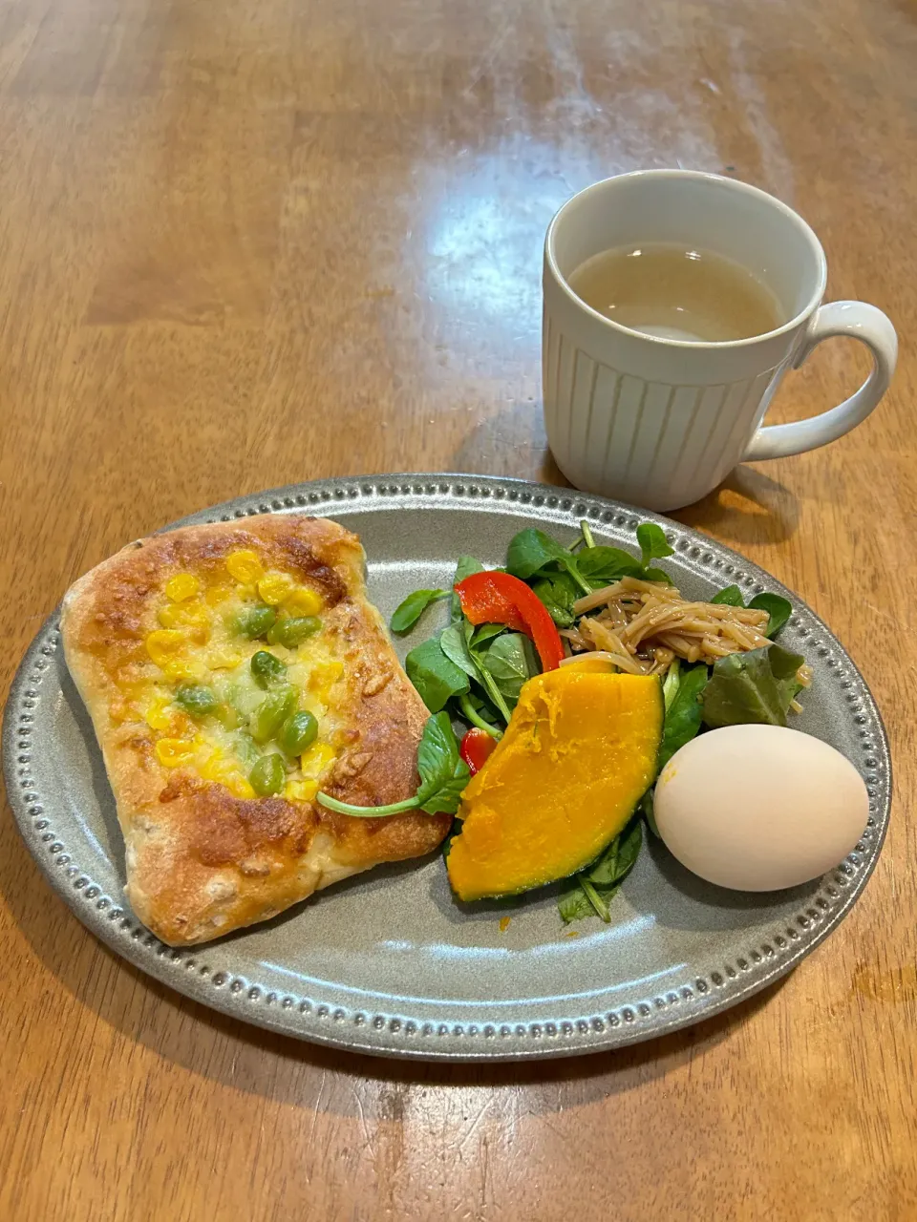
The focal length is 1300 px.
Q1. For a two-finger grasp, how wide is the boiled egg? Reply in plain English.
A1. The boiled egg: about 4.2 centimeters.

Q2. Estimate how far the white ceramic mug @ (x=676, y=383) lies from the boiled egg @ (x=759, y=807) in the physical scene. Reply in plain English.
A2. Close to 13.0 centimeters.

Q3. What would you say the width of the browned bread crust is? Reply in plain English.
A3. I'd estimate 8.6 centimeters.

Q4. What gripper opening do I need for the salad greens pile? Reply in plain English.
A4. roughly 11.0 centimeters

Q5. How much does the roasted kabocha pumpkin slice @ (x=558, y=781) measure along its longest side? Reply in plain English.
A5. My estimate is 7.6 centimeters.

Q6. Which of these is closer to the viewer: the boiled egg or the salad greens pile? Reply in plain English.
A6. Closer: the boiled egg

